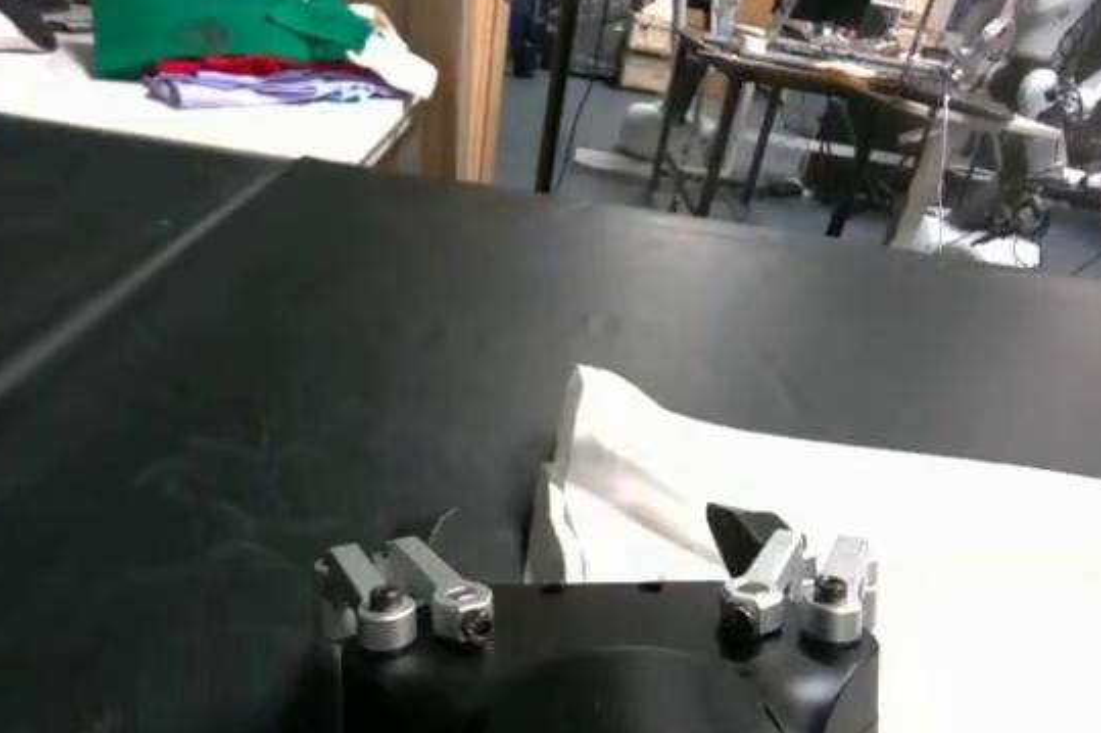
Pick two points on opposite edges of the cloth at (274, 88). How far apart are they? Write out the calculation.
Physical size ≈ 25.5 cm
Opposite edges: (150, 88), (391, 88)
Size in pixels = 391 - 150 = 241 px
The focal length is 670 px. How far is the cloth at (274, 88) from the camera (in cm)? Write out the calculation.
Depth = focal length · physical size / size in pixels = 670 · 25.5 / 241 = 70.9 cm
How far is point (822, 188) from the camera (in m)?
3.744
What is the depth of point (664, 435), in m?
0.300
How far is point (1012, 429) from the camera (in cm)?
36.8
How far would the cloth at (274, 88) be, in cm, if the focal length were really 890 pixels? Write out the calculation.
Depth = focal length · physical size / size in pixels = 890 · 25.5 / 241 = 94.2 cm
